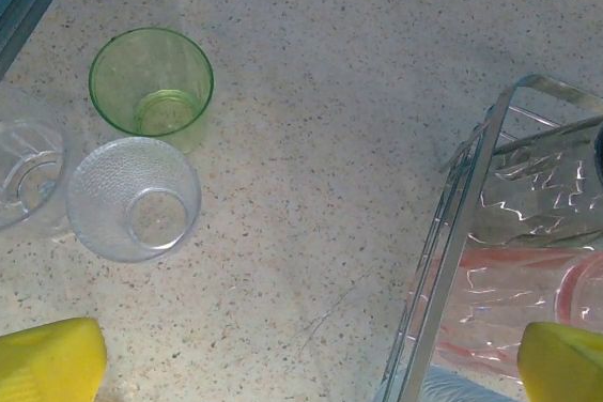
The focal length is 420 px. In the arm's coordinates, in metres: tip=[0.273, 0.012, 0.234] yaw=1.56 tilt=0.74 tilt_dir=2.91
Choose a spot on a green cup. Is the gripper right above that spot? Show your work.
Green cup: pixel (150, 76)
Going straight down, the gripper lands at: (251, 309)
Error right in the picture ~ -0.084 m
Error up in the picture ~ 0.168 m
Picture right, in the arm's axes = (cos(yaw), sin(yaw)) = (cos(1.56), sin(1.56)) = (0.011, 1.000)
Picture up, in the arm's axes = (-sin(yaw), cos(yaw)) = (-1.000, 0.011)
Move = error right * picture right + error up * picture up = -0.084 * (0.011, 1.000) + 0.168 * (-1.000, 0.011) = (-0.169, -0.082) m
Target = tip + move = (0.273, 0.012) + (-0.169, -0.082) = (0.104, -0.070) m
Length of the move = sqrt((-0.169)**2 + (-0.082)**2) = 0.188 m
Lined up (within 0.02 m)? 0.188 >= 0.02, so no
